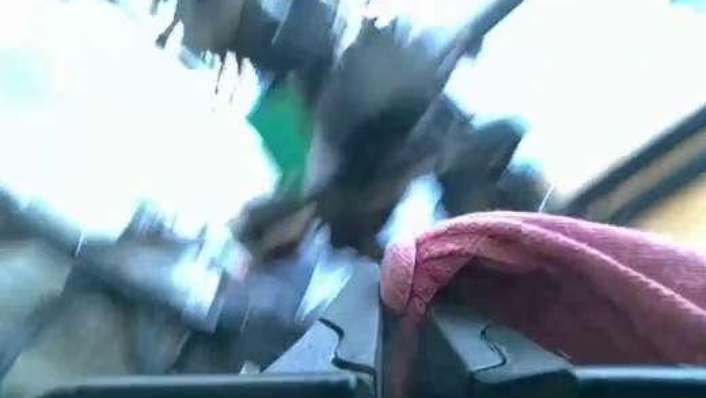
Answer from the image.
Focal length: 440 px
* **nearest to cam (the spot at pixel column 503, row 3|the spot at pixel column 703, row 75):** The spot at pixel column 703, row 75.
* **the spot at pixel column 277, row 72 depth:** 25.5 centimeters.
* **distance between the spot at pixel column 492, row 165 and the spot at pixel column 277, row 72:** 13.7 centimeters.
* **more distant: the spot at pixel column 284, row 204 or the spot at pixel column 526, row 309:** The spot at pixel column 284, row 204.
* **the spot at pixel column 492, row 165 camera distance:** 26.2 centimeters.
